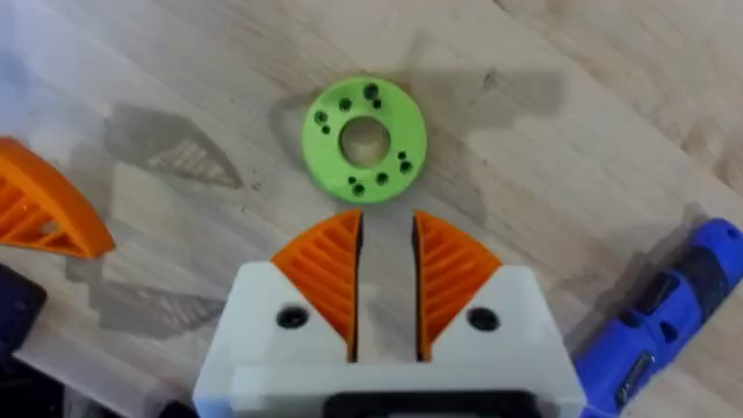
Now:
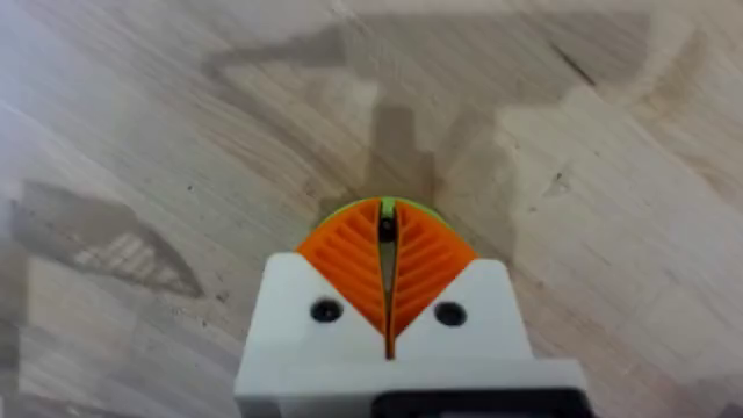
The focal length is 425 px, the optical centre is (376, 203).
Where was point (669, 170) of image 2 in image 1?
[564, 67]
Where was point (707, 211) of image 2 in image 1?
[595, 96]
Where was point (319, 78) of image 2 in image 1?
[319, 16]
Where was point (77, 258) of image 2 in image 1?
[150, 162]
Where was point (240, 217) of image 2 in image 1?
[268, 122]
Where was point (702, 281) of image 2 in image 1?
[600, 150]
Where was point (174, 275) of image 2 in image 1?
[221, 171]
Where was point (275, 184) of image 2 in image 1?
[292, 94]
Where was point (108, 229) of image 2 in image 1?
[173, 137]
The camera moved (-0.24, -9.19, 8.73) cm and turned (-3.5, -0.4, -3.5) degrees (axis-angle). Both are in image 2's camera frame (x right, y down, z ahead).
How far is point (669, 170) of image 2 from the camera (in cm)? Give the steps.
Match in image 1: (564, 67)
Lens distortion: small
Without the rotation = (564, 67) rotated by (3.5, 0.4, 3.5) degrees = (581, 50)
Disparity in y = 50 - 170 = -120 px
Pixels from centre = 50 - 203 = -153 px
Depth = (focal length · move down - pixels from centre · move ahead) / disparity = (425 · (-9.19) - (-153) · 8.73) / (-120) = (-3905.75 - (-1335.69)) / (-120) = -2570.06 / (-120) = 21.4 cm
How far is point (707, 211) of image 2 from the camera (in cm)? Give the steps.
Match in image 1: (595, 96)
Lens distortion: small
Without the rotation = (595, 96) rotated by (3.5, 0.4, 3.5) degrees = (610, 82)
Disparity in y = 82 - 211 = -129 px
Pixels from centre = 82 - 203 = -121 px
Depth = (focal length · move down - pixels from centre · move ahead) / disparity = (425 · (-9.19) - (-121) · 8.73) / (-129) = (-3905.75 - (-1056.33)) / (-129) = -2849.42 / (-129) = 22.1 cm
